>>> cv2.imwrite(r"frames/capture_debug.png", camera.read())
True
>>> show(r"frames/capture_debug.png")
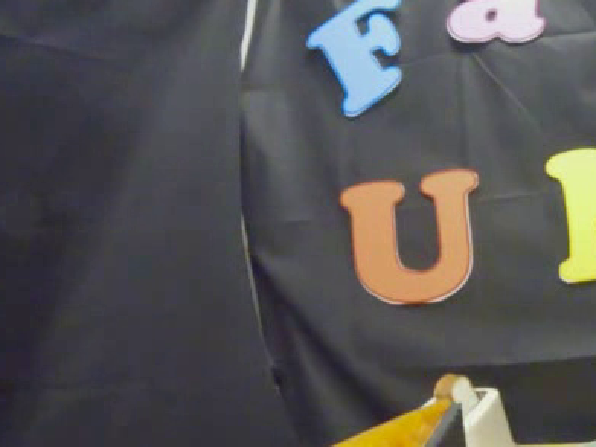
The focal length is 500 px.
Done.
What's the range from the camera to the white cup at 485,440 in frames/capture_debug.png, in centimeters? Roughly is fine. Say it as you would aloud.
sixty-eight centimetres
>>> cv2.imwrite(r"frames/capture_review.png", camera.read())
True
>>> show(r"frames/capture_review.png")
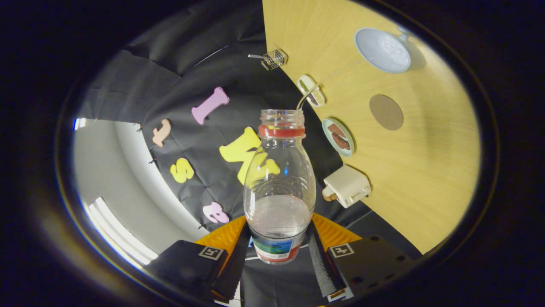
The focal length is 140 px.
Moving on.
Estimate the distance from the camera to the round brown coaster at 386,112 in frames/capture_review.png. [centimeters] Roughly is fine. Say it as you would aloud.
twenty-five centimetres
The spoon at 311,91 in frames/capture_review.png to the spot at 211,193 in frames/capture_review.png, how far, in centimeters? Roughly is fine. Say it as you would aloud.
one hundred five centimetres
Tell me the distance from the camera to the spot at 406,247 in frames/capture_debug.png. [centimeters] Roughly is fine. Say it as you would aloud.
one hundred five centimetres
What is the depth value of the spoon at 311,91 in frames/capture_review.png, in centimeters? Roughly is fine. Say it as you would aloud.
fifty-two centimetres
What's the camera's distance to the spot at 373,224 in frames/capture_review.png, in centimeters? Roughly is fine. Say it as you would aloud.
sixty-eight centimetres
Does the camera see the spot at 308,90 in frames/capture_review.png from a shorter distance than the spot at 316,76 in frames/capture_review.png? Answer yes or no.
no
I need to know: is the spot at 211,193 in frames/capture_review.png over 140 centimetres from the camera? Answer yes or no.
no
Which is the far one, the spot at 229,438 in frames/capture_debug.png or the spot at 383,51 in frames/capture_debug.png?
the spot at 383,51 in frames/capture_debug.png
